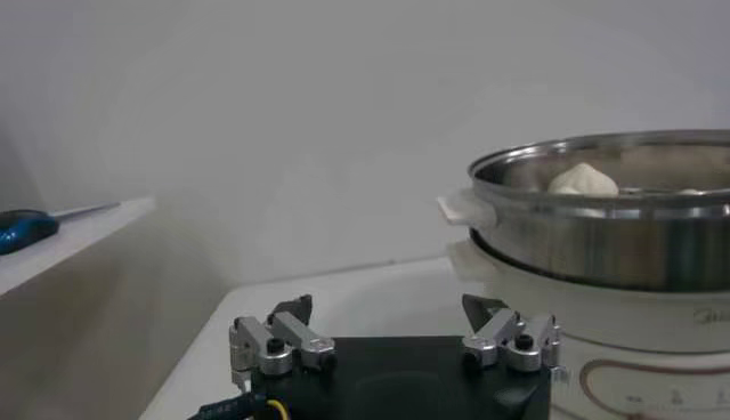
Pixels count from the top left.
**From the camera's point of view, is the steamer @ (605, 228) or pixel (39, 298) farther away?
(A) pixel (39, 298)
(B) the steamer @ (605, 228)**
(A)

**How far into the scene is pixel (464, 56), counting from the camera?
(A) 9.1 inches
(B) 24.7 inches
(C) 40.8 inches
(D) 15.0 inches**
(B)

**What's the distance to pixel (284, 291) from the camera position?
(A) 7.5 inches
(B) 26.8 inches
(C) 14.2 inches
(D) 50.7 inches**
(B)

**Is pixel (195, 263) set back farther from the camera than pixel (660, 394)?
(A) Yes
(B) No**
(A)

**How far back from the lens is pixel (394, 204)?
(A) 75.0 inches
(B) 45.4 inches
(C) 16.6 inches
(D) 27.4 inches**
(D)

**Pixel (273, 124) — depth?
(A) 12.3 inches
(B) 25.5 inches**
(B)

